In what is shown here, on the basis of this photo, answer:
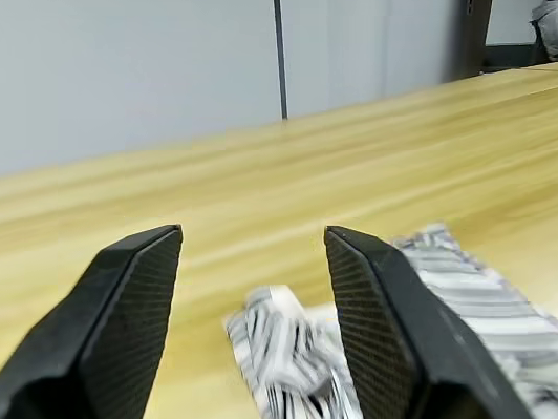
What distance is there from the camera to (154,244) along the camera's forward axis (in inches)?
3.08

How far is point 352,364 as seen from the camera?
0.08 meters

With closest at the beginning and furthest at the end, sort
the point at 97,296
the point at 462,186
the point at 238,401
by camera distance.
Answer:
the point at 97,296
the point at 238,401
the point at 462,186

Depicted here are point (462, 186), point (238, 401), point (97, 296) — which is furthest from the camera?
point (462, 186)

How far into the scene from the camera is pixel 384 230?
40.8cm

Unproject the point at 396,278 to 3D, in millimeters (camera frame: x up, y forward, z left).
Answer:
(-14, 66, -24)

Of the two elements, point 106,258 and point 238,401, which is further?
point 238,401

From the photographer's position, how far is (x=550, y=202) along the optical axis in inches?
16.98

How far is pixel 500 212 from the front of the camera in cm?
42.0

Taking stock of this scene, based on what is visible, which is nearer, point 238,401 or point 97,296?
point 97,296

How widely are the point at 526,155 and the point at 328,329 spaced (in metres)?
0.52

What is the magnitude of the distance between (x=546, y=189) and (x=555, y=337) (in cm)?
28.5

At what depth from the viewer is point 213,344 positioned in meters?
0.27

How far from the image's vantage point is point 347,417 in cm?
20.5

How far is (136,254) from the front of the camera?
6.9 centimetres

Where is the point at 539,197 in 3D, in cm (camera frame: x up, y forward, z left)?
(1.5, 44.1, -34.3)

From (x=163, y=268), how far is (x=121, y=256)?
1.6cm

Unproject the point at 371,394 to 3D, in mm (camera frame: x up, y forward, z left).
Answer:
(-39, 67, -19)

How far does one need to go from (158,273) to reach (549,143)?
755 mm

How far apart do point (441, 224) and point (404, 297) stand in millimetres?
390

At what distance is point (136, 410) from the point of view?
66 millimetres

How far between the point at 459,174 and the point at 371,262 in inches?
21.16
